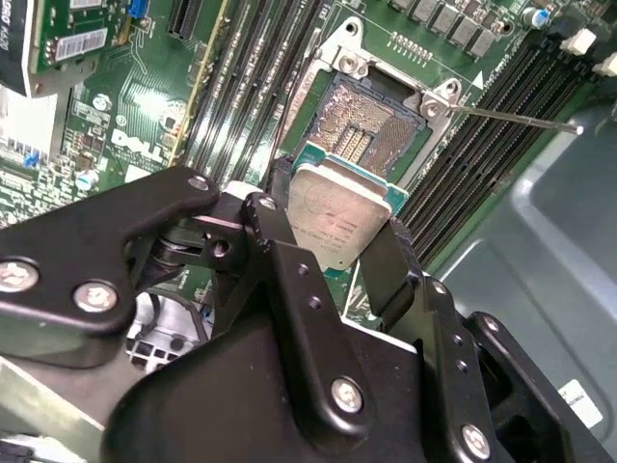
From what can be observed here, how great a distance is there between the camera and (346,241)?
159 millimetres

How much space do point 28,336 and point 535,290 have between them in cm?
18.8

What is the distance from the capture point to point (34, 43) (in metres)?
0.11

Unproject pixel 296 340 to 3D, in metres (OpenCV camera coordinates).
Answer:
(-0.002, 0.021, 0.070)

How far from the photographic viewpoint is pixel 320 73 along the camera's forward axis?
0.586ft

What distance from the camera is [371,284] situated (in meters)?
0.15

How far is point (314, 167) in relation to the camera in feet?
0.46

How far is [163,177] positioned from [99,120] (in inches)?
4.58

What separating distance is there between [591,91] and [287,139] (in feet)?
0.49

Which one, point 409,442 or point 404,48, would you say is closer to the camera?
point 409,442

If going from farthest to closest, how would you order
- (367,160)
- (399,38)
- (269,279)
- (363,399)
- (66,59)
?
(367,160) > (399,38) > (66,59) > (269,279) > (363,399)

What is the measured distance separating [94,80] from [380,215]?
14.8cm

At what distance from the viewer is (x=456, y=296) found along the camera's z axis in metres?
0.22

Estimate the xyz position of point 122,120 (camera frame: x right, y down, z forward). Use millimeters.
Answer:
(-92, -54, 190)

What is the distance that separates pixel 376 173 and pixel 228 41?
0.10 metres

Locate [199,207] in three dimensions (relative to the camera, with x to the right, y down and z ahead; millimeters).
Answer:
(-29, -6, 102)

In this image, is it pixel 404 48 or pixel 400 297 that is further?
pixel 404 48

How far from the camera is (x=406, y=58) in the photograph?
175mm

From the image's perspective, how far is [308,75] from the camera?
0.586 feet

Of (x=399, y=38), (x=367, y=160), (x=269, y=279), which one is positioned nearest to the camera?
(x=269, y=279)

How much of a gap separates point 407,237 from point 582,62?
0.11m

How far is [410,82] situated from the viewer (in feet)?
0.57

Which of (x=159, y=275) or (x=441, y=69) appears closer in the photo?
(x=159, y=275)
